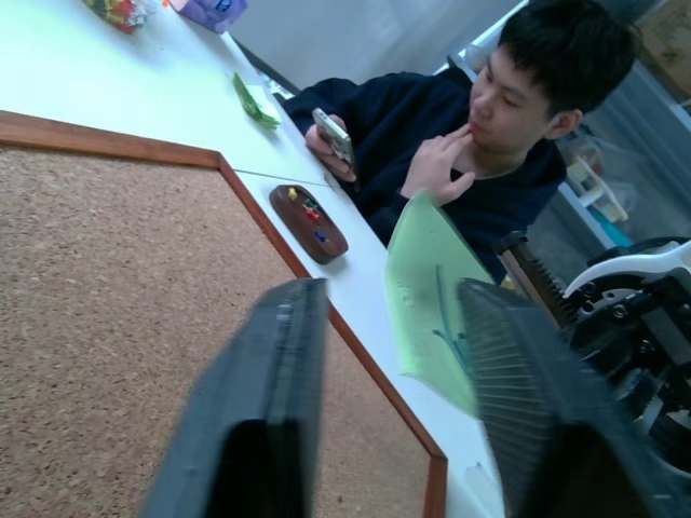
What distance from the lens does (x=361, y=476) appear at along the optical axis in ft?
0.742

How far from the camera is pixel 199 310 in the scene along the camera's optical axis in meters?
0.204

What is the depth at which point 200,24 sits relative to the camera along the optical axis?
55.5 cm

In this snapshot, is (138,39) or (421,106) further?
(421,106)

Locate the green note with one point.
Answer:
(431, 290)

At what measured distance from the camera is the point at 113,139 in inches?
9.05

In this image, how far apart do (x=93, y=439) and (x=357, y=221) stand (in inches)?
20.92

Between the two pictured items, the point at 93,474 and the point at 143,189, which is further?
the point at 143,189

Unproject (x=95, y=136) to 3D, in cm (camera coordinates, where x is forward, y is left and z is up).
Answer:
(21.9, 13.3, 6.7)

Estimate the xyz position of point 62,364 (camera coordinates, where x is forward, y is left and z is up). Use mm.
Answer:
(134, 92, -33)

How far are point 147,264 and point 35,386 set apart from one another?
80 mm

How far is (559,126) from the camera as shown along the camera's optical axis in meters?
0.657

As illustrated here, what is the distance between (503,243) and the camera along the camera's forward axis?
0.622 feet

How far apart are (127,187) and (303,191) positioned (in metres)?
0.221

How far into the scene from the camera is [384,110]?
0.772 m

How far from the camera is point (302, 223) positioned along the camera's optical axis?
0.376 metres

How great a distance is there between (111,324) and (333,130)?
1.677ft

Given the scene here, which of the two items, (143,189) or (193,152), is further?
(193,152)
